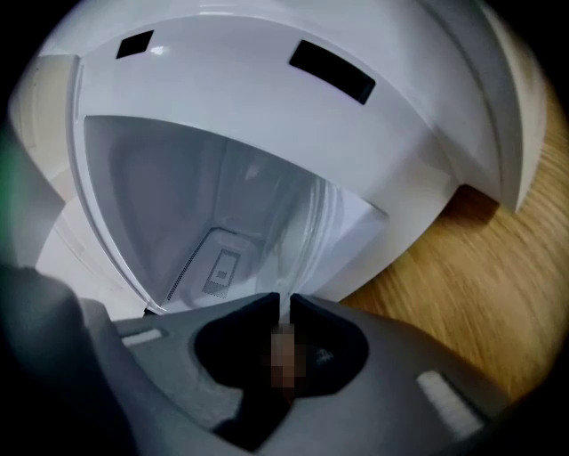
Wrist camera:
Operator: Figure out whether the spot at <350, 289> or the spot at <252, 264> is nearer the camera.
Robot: The spot at <350, 289>
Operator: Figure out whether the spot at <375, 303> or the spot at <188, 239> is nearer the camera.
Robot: The spot at <375, 303>
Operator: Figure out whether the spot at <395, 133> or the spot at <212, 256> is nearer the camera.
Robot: The spot at <395, 133>
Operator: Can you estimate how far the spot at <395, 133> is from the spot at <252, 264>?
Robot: Around 35.9 centimetres
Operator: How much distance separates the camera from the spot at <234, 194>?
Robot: Around 32.9 centimetres
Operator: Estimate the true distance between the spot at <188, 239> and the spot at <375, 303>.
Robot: Around 35.3 centimetres
